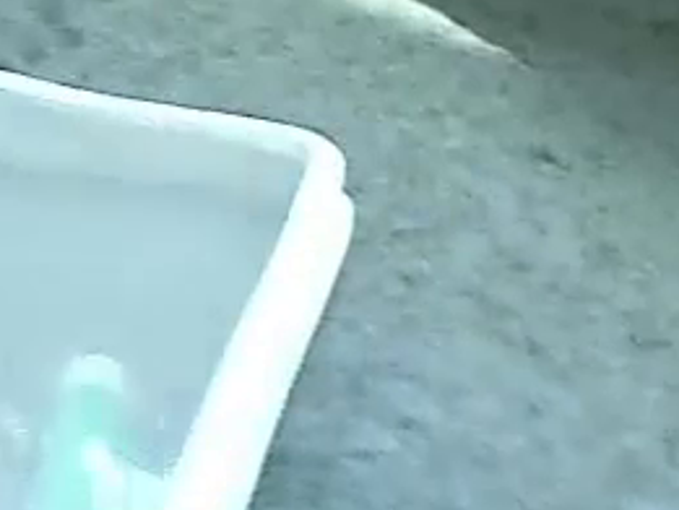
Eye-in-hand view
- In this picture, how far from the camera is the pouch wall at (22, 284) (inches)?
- Roughly 12.1 in from the viewpoint.
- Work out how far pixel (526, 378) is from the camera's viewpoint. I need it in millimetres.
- It's roughly 291 mm from the lens.
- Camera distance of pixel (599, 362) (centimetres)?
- Roughly 29.6 cm from the viewpoint.
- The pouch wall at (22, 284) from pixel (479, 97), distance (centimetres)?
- I'd say 15.4 cm.
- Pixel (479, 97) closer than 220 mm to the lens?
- no
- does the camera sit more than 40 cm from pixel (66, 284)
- no
